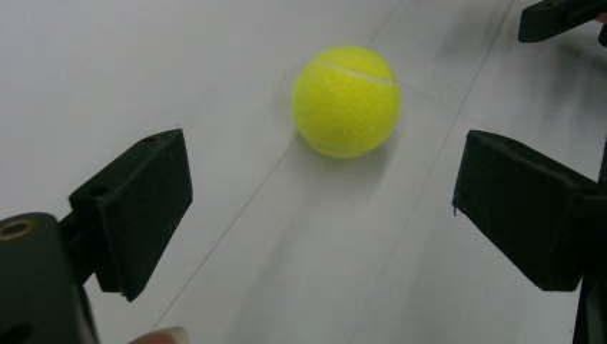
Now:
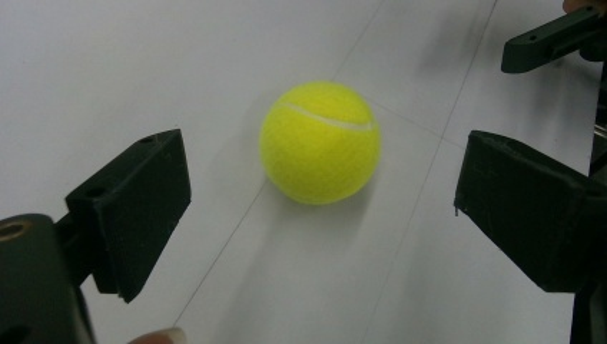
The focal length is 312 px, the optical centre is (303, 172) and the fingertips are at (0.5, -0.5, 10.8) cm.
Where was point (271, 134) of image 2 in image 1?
[303, 87]
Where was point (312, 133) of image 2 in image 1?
[341, 83]
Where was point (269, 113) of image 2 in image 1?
[302, 72]
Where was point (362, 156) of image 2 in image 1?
[384, 107]
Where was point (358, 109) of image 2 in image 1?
[382, 67]
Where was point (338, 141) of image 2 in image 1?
[363, 90]
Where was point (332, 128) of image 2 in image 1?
[359, 79]
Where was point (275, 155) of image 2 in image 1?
[306, 105]
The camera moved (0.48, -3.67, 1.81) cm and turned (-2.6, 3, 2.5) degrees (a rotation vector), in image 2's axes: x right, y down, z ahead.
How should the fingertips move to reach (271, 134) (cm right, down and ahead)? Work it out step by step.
Same point in image 1: (303, 87)
Lens distortion: small
Corrected for the turn = (303, 87) rotated by (2.6, -3, -2.5) degrees = (282, 72)
Parallax in y = 72 - 134 = -62 px
Pixels from centre = 72 - 172 = -100 px
Depth = (focal length * move down - pixels from centre * move ahead) / parallax = (312 * (-3.67) - (-100) * 1.81) / (-62) = (-1145.04 - (-181)) / (-62) = -964.04 / (-62) = 15.5 cm
Right of the camera = (x - centre x) * depth / focal length = (271 - 303) * 15.5 / 312 = -1.6 cm
Down from the camera = (y - centre y) * depth / focal length = (134 - 172) * 15.5 / 312 = -1.9 cm
Offset = (right, down, depth) - fingertips = (-1.6, -1.9, 15.5) - (0.5, -0.5, 10.8) = (-2.1, -1.4, 4.7) cm
Between the fingers? no
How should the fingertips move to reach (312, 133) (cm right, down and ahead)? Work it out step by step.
Same point in image 1: (341, 83)
Lens distortion: small
Corrected for the turn = (341, 83) rotated by (2.6, -3, -2.5) degrees = (321, 67)
Parallax in y = 67 - 133 = -66 px
Pixels from centre = 67 - 172 = -105 px
Depth = (focal length * move down - pixels from centre * move ahead) / parallax = (312 * (-3.67) - (-105) * 1.81) / (-66) = (-1145.04 - (-190.05)) / (-66) = -954.99 / (-66) = 14.5 cm
Right of the camera = (x - centre x) * depth / focal length = (312 - 303) * 14.5 / 312 = 0.4 cm
Down from the camera = (y - centre y) * depth / focal length = (133 - 172) * 14.5 / 312 = -1.8 cm
Offset = (right, down, depth) - fingertips = (0.4, -1.8, 14.5) - (0.5, -0.5, 10.8) = (-0.1, -1.3, 3.7) cm
Between the fingers? no
